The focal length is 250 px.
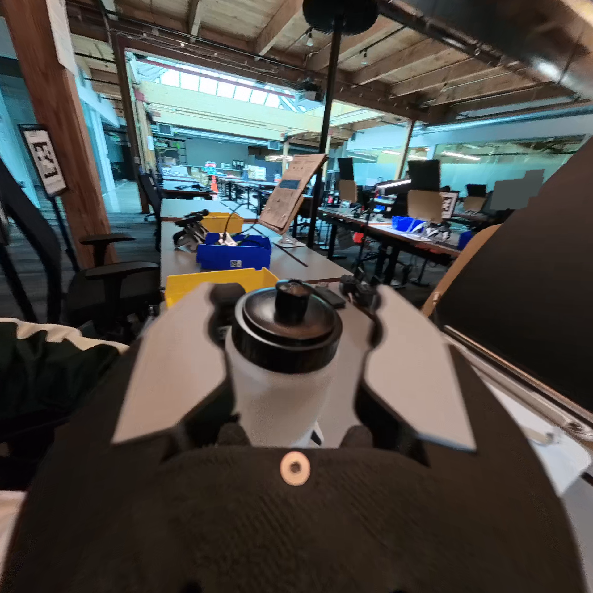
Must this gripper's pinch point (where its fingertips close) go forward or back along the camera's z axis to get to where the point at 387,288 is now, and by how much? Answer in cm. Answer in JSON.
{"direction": "back", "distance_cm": 2.5}

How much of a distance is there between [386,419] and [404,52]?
6831mm

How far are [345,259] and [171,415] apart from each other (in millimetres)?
3792

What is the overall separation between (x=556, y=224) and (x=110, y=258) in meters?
2.092

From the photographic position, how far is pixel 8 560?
1.65 inches

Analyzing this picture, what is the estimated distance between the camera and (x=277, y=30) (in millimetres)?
3990

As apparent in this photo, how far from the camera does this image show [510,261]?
0.404m

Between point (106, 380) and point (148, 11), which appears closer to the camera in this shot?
point (106, 380)

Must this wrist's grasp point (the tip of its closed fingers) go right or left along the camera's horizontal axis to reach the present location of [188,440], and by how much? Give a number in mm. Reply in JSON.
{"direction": "left", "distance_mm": 27}

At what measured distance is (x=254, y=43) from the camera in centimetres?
478.2

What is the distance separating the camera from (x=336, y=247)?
4204 mm

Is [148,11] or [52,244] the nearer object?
[52,244]

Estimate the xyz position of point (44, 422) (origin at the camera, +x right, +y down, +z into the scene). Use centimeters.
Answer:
(-36.0, 17.9, 35.5)

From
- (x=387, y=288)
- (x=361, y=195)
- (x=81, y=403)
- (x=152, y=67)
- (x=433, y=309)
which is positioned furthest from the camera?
(x=152, y=67)

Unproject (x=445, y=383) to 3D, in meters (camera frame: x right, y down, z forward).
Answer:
(0.044, 0.026, 0.074)

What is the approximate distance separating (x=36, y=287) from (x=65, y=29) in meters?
1.985

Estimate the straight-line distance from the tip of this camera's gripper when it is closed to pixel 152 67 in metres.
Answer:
6.966

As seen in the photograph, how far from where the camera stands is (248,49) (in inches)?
190.72

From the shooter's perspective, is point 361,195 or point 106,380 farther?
point 361,195

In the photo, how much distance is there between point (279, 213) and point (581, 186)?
1.159 meters

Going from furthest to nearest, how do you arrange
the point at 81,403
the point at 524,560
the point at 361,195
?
1. the point at 361,195
2. the point at 81,403
3. the point at 524,560

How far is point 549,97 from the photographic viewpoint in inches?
189.19

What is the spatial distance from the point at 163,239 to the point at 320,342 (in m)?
1.429

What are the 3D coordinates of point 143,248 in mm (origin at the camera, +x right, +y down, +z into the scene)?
(-2168, -683, 3518)

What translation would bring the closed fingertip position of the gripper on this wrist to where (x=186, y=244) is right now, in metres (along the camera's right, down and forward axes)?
(-0.527, -0.243, 1.050)

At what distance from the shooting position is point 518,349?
1.177 ft

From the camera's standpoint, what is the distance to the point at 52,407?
0.370 m
